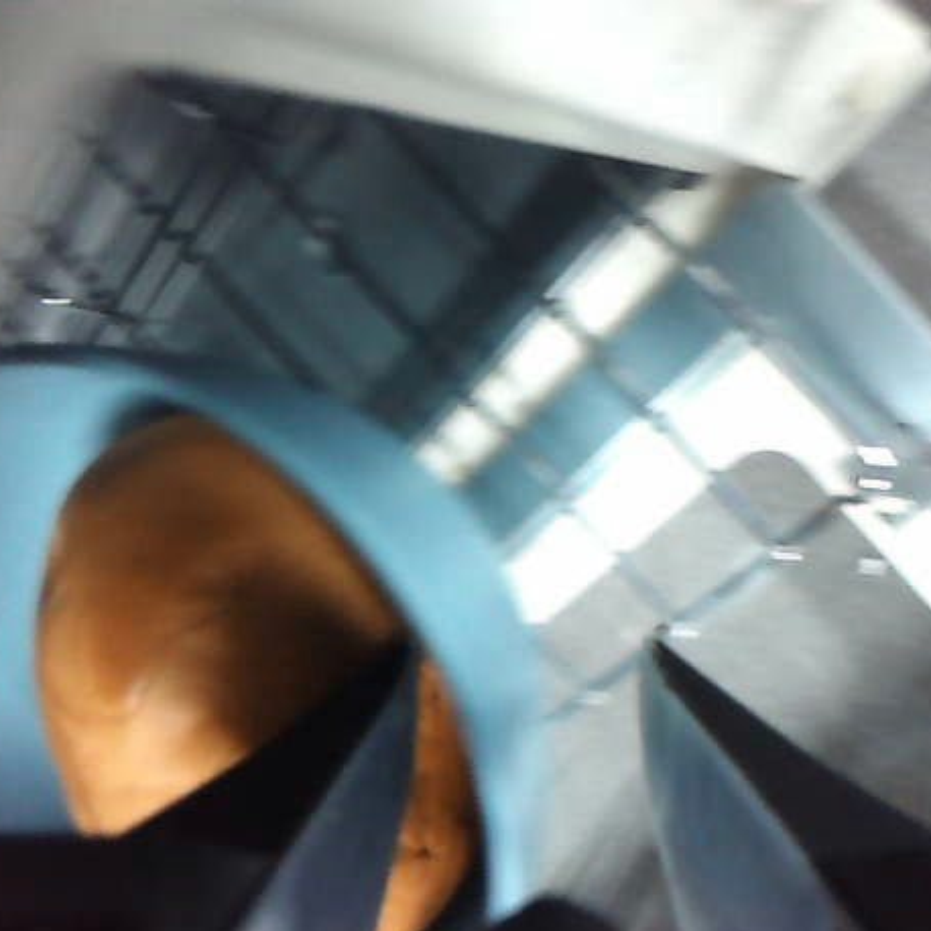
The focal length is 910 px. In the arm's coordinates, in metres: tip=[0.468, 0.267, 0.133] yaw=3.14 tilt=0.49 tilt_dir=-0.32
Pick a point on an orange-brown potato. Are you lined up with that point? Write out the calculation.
Orange-brown potato: pixel (200, 631)
Spot straight below the gripper: (537, 661)
Gap right in the image ~ -0.033 m
Gap up in the image ~ 0.010 m
Image right, in the arm's axes = (cos(yaw), sin(yaw)) = (cos(3.14), sin(3.14)) = (-1.000, 0.002)
Image up, in the arm's axes = (-sin(yaw), cos(yaw)) = (-0.002, -1.000)
Move = gap right * image right + gap up * image up = -0.033 * (-1.000, 0.002) + 0.010 * (-0.002, -1.000) = (0.033, -0.010) m
Goal = tip + move = (0.468, 0.267) + (0.033, -0.010) = (0.501, 0.257) m
Length of the move = sqrt(0.033**2 + (-0.010)**2) = 0.034 m
Lined up (within 0.02 m)? 0.034 >= 0.02, so no
